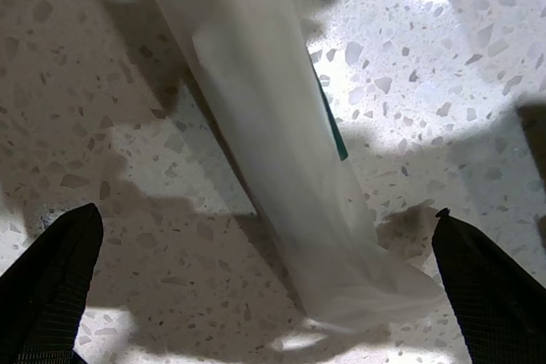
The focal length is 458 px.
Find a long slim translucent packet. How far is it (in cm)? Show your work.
Position in the image: (286, 172)
Edge pixels: (243, 177), (337, 127)
Size in pixels = √((337 - 243)² + (177 - 127)²) = 106 px
True size ≈ 2.7 cm
Depth = focal length × true size / size in pixels = 458 × 2.7 / 106 = 11.7 cm
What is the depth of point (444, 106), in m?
0.119
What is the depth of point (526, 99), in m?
0.117
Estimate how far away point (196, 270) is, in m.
0.143
